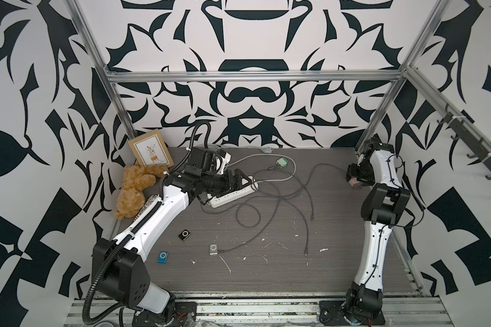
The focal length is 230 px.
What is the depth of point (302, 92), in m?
1.021
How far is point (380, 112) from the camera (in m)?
1.072
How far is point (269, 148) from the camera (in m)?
1.197
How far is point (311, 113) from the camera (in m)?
1.110
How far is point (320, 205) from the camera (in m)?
1.022
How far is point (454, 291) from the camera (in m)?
0.736
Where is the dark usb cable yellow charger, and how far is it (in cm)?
(281, 198), 103.0 cm
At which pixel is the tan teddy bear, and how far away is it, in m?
(136, 178), 0.988 m
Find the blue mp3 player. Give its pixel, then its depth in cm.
(163, 256), 86.7 cm
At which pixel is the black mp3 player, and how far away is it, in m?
(185, 234), 0.918 m
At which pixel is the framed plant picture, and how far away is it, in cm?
(149, 148), 107.0 cm
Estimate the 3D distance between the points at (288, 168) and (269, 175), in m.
0.115
